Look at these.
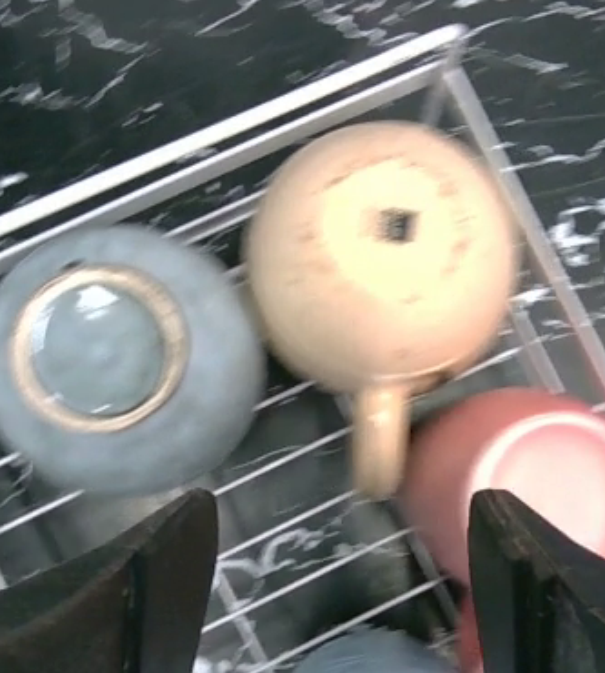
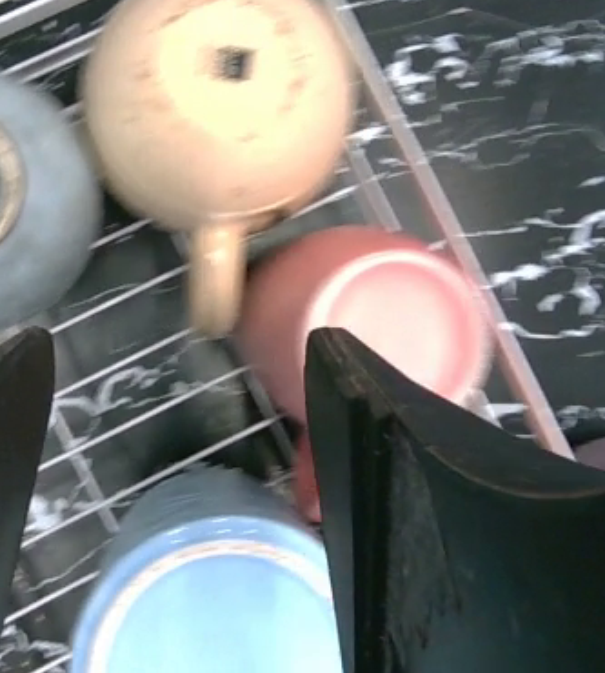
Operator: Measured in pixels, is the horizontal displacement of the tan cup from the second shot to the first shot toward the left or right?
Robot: Right.
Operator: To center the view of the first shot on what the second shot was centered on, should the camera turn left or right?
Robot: Right.
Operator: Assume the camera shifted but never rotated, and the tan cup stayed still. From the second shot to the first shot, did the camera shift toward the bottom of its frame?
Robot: No.
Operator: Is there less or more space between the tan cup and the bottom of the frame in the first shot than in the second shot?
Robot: Less.
